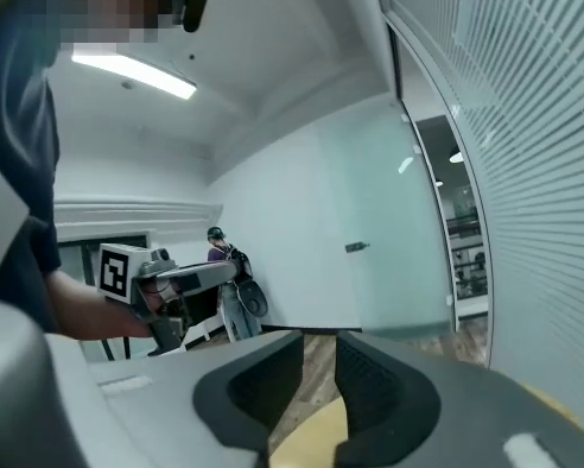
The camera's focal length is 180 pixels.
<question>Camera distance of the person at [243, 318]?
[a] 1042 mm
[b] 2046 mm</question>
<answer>b</answer>
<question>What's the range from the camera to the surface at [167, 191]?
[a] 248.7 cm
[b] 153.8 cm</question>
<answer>a</answer>
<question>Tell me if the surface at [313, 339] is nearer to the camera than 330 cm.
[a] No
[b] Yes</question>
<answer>b</answer>
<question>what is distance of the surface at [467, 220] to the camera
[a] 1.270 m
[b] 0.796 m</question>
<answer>a</answer>
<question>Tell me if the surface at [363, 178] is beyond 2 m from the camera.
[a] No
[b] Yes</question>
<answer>a</answer>
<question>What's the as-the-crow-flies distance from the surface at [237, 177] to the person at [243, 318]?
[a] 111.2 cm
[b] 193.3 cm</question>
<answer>b</answer>
